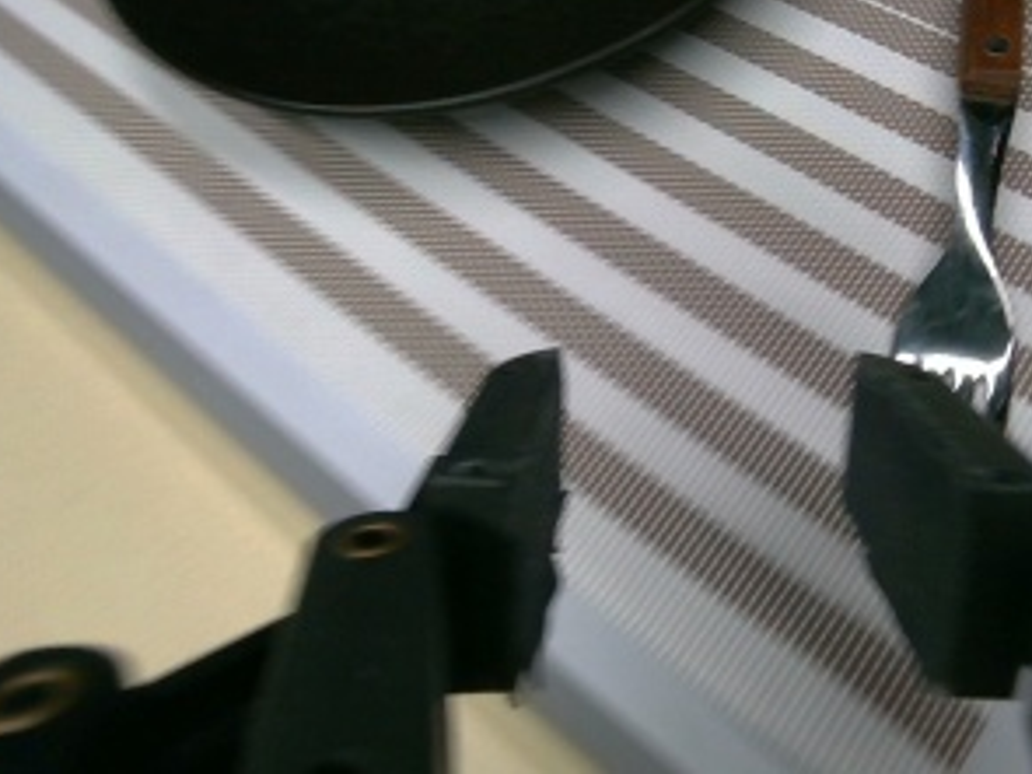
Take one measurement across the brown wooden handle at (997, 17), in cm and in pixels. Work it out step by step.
Physical size ≈ 1.3 cm
Edges: (962, 16), (1021, 19)
Size in pixels = sqrt((1021 - 962)^2 + (19 - 16)^2) = 59 px
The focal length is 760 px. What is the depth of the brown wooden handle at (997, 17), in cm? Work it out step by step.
Depth = focal length * physical size / size in pixels = 760 * 1.3 / 59 = 16.7 cm
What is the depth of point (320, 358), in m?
0.173
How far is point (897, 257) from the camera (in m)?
0.171
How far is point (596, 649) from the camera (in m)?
0.142
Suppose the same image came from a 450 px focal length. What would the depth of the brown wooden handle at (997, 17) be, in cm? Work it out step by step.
Depth = focal length * physical size / size in pixels = 450 * 1.3 / 59 = 9.9 cm
